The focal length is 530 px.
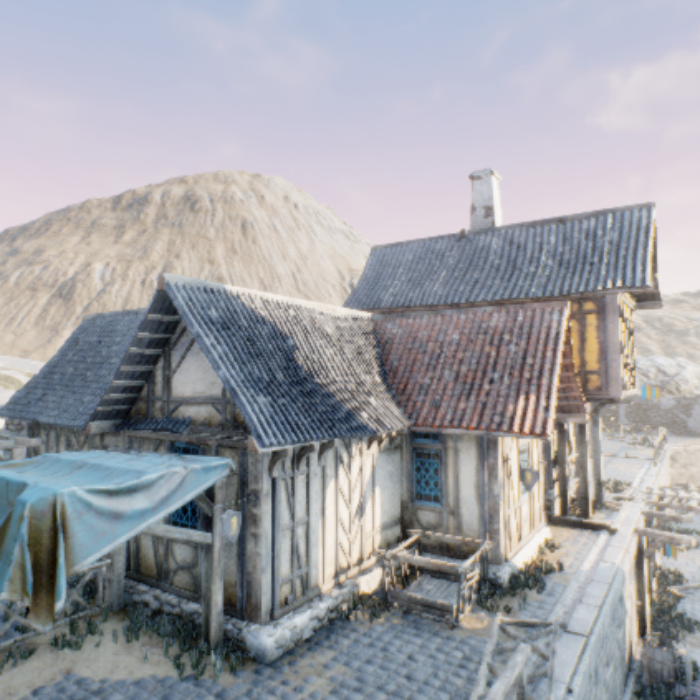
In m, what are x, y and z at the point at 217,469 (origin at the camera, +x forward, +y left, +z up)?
(8.68, 2.20, -1.96)

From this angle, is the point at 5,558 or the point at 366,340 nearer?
the point at 5,558

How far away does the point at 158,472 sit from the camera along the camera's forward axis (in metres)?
7.76

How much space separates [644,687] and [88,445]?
15095 mm

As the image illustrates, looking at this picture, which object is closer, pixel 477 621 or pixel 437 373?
pixel 477 621

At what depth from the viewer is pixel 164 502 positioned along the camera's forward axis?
778cm

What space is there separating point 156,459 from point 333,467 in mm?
3571

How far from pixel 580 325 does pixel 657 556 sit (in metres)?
13.1

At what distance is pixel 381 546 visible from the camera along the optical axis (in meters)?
12.3

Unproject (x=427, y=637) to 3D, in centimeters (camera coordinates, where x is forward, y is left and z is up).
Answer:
(953, -132, -501)

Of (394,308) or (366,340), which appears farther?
(394,308)

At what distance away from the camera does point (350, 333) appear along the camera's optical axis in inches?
562

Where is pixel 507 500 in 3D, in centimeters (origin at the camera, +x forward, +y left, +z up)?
(1249, -355, -343)

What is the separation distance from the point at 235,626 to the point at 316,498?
8.40 feet

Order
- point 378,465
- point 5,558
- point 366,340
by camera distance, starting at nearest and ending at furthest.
point 5,558
point 378,465
point 366,340

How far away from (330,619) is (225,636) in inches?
79.5

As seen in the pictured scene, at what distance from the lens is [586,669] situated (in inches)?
348

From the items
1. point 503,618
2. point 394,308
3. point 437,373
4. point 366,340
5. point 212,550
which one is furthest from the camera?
point 394,308

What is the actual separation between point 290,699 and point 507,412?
6.99 metres

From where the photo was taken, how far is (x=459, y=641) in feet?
31.0

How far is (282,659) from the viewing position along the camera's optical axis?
8657mm

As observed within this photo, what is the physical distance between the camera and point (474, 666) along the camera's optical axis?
8.67 m

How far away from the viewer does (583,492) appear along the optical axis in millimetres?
16758
